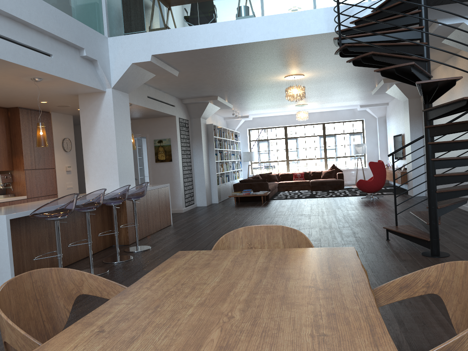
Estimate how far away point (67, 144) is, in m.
8.72
